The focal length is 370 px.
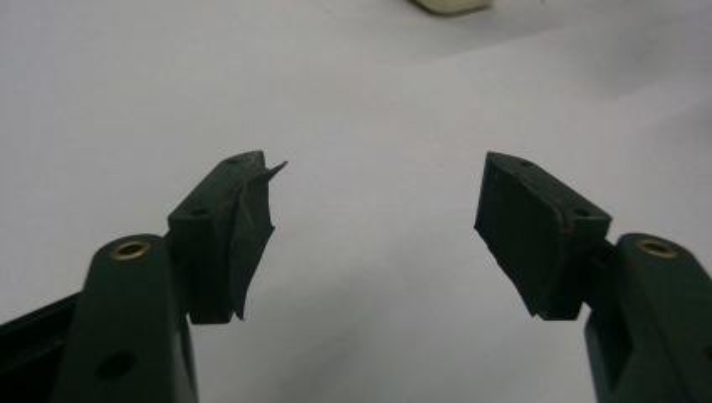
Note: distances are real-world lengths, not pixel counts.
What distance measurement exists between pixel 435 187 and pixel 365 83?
0.094 m

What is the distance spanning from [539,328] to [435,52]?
0.206 metres

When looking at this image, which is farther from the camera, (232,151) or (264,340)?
(232,151)

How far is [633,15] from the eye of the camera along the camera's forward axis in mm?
344

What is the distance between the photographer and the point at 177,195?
6.65 inches

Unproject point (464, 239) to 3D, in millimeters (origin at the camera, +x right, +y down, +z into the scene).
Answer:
(49, 17, 167)

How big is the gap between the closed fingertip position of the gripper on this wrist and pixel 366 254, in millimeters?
57

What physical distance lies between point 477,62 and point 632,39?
0.161m

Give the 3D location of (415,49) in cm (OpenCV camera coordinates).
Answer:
(4.4, -11.3, 27.1)

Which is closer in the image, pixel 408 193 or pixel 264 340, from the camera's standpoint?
pixel 264 340

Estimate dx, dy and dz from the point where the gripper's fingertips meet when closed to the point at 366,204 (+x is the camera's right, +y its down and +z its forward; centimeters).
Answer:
(0.0, 0.6, 6.8)

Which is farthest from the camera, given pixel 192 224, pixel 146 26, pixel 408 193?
pixel 146 26

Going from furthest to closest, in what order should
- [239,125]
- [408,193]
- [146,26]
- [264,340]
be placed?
[146,26]
[239,125]
[408,193]
[264,340]

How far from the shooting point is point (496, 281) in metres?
0.155

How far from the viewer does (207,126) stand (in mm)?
200

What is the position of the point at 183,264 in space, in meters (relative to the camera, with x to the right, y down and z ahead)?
(-0.035, 0.013, 0.074)

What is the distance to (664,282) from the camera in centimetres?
6.3

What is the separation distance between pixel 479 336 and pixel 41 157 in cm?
21.8

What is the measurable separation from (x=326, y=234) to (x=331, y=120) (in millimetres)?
79

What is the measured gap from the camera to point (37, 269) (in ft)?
0.463

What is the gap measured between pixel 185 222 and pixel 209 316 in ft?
0.075

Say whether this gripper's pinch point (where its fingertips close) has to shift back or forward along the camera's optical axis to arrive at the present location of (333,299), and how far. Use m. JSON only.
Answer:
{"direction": "forward", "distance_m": 0.036}

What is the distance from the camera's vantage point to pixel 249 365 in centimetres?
12.6

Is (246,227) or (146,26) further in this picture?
(146,26)

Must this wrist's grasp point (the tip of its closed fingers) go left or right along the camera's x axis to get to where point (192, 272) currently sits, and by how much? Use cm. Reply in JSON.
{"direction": "left", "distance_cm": 3.9}

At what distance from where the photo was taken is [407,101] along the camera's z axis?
0.752ft

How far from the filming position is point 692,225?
18.4cm
